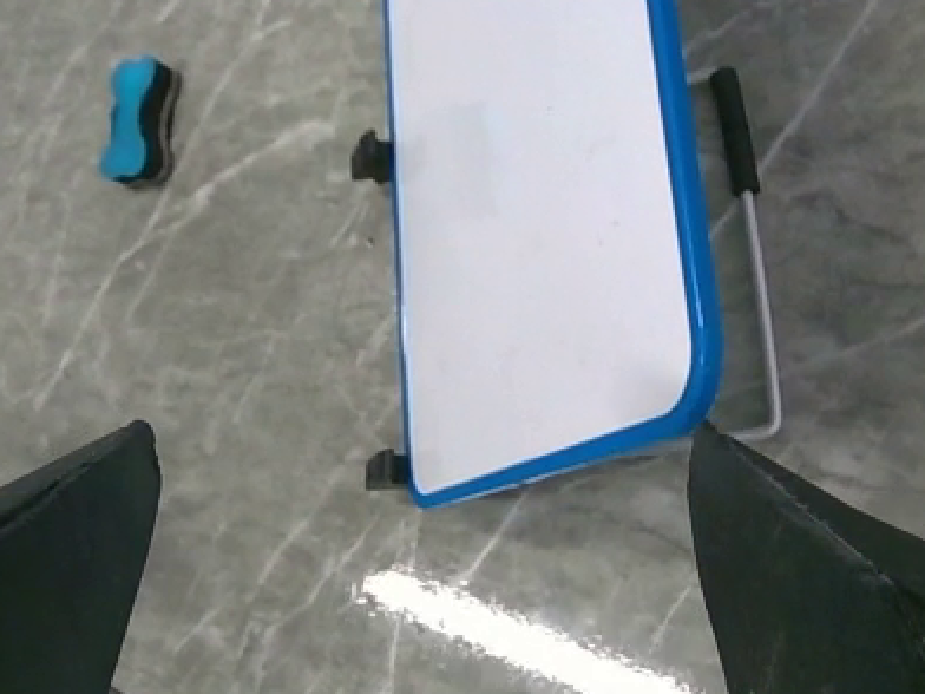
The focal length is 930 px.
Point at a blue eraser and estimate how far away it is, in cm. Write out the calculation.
Position in the image: (145, 88)
Opposite edges: (133, 185), (150, 57)
Span in pixels = √((150 - 133)² + (185 - 57)²) = 129 px
True span ≈ 7.4 cm
Distance = focal length · true span / span in pixels = 930 · 7.4 / 129 = 53.3 cm
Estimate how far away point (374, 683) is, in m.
0.404
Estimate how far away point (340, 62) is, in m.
0.482
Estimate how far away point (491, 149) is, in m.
0.318
